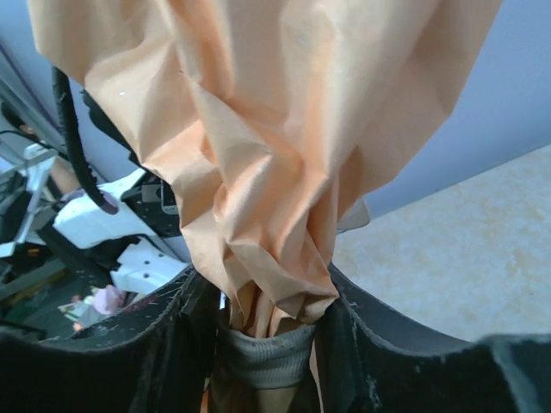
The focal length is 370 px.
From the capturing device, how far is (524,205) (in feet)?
1.898

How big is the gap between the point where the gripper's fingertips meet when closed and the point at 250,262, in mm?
65

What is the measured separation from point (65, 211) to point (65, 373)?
469 millimetres

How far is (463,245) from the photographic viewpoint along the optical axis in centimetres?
58.4

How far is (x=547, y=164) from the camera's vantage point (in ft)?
2.005

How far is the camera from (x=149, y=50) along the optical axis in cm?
8.6

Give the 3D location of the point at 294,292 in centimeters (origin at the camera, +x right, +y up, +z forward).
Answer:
(0.5, -2.1, 9.2)

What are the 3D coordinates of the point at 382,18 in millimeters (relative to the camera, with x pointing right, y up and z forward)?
(18, 32, 63)

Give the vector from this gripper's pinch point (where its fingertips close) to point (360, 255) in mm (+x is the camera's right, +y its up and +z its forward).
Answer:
(159, -67, 529)

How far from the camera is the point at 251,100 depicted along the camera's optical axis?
0.078 m

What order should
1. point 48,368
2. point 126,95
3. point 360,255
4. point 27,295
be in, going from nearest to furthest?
point 48,368
point 126,95
point 360,255
point 27,295

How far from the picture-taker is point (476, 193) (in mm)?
646

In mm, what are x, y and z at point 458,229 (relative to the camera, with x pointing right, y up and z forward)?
(300, -37, 610)

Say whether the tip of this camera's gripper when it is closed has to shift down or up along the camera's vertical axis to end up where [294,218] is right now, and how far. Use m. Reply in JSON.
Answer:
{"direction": "up", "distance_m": 0.019}

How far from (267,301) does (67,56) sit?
0.077 metres

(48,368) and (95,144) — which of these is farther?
(95,144)

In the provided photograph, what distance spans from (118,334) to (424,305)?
0.547 metres

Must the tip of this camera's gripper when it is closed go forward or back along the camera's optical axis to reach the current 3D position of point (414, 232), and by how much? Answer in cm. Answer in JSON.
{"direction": "forward", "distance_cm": 50.0}

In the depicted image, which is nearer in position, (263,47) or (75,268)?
(263,47)

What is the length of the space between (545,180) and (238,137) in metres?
0.678

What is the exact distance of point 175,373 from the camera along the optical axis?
0.251 feet

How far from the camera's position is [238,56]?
0.243 ft

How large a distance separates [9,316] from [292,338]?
328.2 centimetres

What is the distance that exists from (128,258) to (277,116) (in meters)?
0.477

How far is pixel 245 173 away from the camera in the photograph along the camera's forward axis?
0.265ft

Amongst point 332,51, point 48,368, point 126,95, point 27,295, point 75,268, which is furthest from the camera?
point 27,295

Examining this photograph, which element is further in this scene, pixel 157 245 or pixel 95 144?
pixel 95 144
